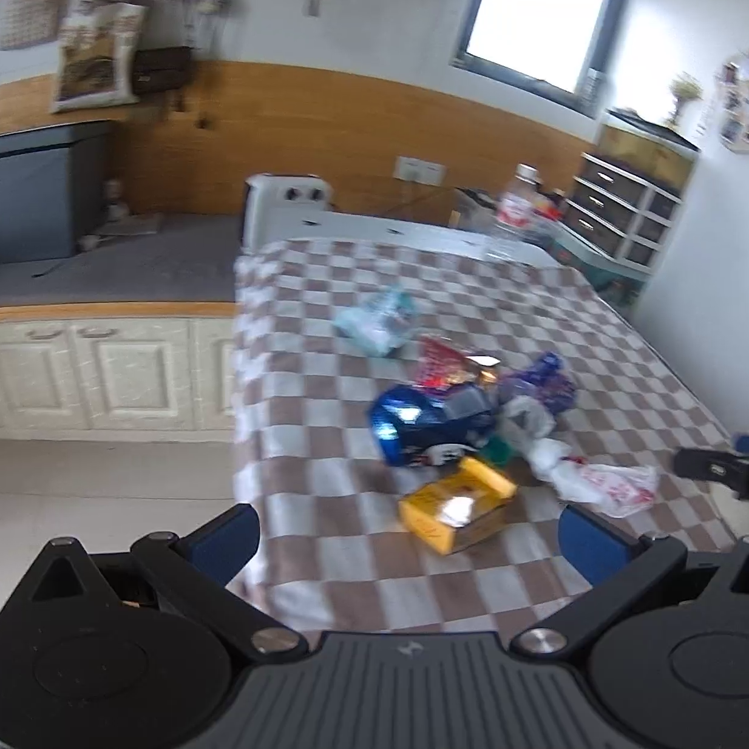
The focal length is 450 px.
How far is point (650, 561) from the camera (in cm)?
8.5
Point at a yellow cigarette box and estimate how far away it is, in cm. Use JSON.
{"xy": [455, 511], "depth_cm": 32.9}
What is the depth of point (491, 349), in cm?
60.2
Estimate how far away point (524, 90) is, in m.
1.360
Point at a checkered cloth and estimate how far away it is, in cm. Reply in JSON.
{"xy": [337, 561], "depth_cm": 30.5}
